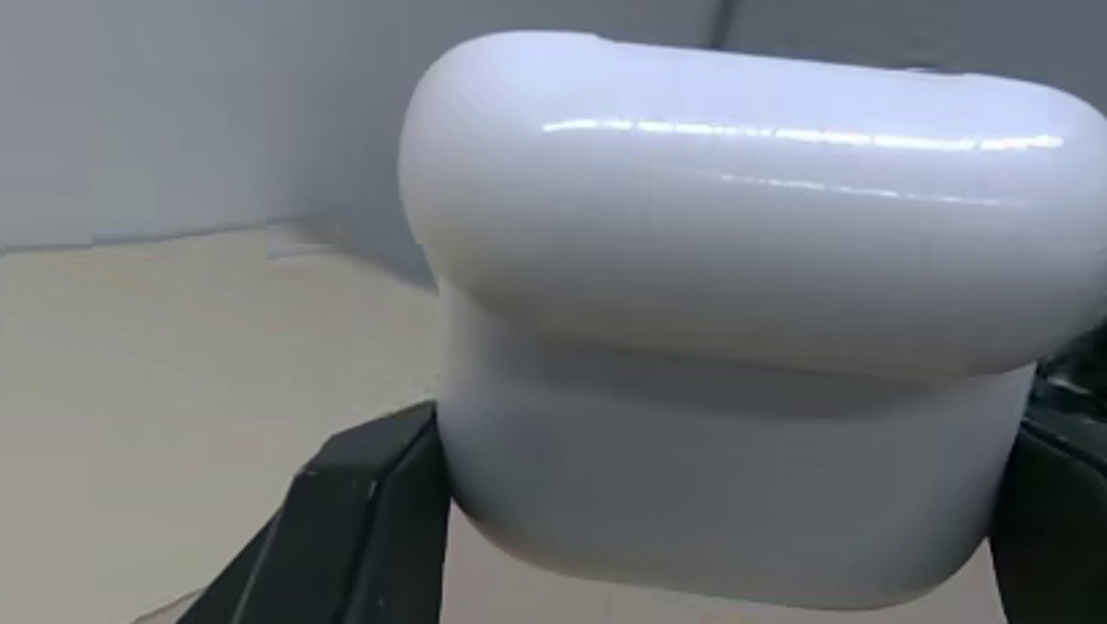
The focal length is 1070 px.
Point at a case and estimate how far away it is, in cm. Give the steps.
Location: (763, 348)
Edges: (444, 295), (1045, 357)
Apparent size = sqrt((1045 - 444)^2 + (357 - 295)^2) = 604 px
True size ≈ 4.6 cm
Distance = focal length * true size / apparent size = 1070 * 4.6 / 604 = 8.1 cm
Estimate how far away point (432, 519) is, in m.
0.09
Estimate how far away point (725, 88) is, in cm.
7.7
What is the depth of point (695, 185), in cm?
7.3
